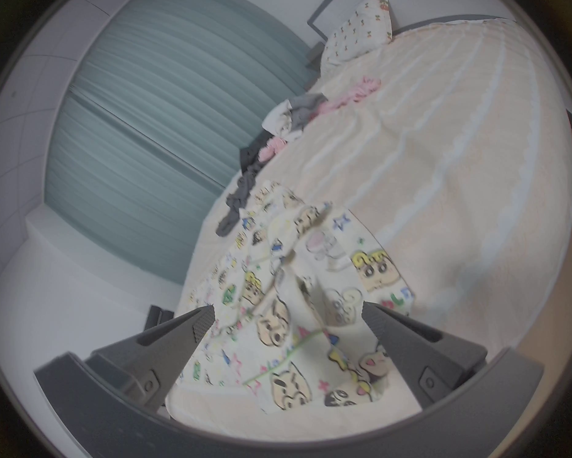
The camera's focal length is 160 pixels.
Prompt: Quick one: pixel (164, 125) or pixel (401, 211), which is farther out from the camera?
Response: Pixel (164, 125)

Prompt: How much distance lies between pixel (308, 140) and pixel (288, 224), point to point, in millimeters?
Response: 317 millimeters

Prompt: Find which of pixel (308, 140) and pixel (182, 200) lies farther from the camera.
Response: Pixel (182, 200)

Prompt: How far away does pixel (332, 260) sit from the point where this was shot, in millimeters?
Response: 153 millimeters

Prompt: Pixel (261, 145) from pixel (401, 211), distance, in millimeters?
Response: 619 millimeters

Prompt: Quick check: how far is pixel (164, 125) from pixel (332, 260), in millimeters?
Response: 1793 millimeters

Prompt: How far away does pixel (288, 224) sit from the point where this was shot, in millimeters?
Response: 222 millimeters

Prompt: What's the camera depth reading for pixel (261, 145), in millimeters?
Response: 610 millimeters

